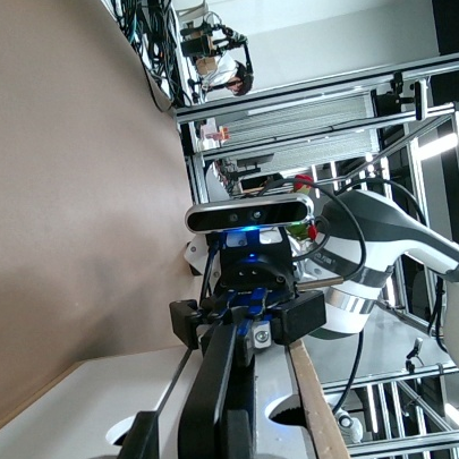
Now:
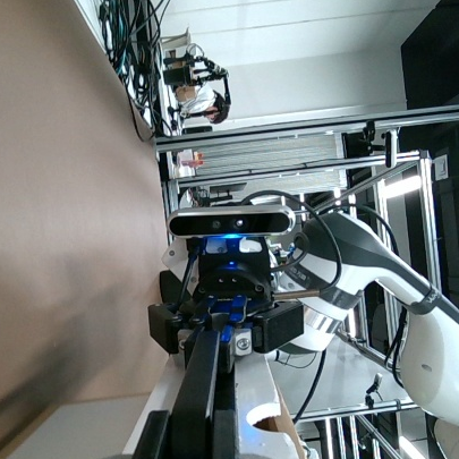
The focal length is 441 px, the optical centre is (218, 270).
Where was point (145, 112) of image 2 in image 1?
[163, 83]
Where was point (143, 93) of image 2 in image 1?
[159, 63]
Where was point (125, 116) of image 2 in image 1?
[141, 86]
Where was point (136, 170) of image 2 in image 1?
[157, 141]
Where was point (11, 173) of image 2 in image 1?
[23, 137]
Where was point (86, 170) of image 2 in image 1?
[103, 138]
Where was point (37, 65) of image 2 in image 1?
[44, 30]
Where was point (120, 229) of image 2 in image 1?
[143, 199]
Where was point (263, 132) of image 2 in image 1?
[285, 94]
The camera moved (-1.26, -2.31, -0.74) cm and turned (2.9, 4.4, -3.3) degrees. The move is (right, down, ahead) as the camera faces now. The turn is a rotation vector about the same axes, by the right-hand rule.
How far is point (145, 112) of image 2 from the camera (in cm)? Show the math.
Same point in image 1: (163, 83)
Lens distortion: small
Without the rotation = (163, 83) rotated by (-2.9, -4.4, 3.3) degrees = (140, 103)
Shift in y = 103 - 112 = -9 px, too small to triangulate
Estimated depth ≈ 123.8 cm
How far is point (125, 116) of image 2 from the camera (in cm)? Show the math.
Same point in image 1: (141, 86)
Lens distortion: small
Without the rotation = (141, 86) rotated by (-2.9, -4.4, 3.3) degrees = (118, 104)
Shift in y = 104 - 116 = -12 px
Pixels from centre = 104 - 270 = -166 px
Depth = (focal length * move down - pixels from centre * move ahead) / shift = (441 * (-2.31) - (-166) * (-0.74)) / (-12) = (-1018.71 - 122.84) / (-12) = -1141.55 / (-12) = 95.1 cm
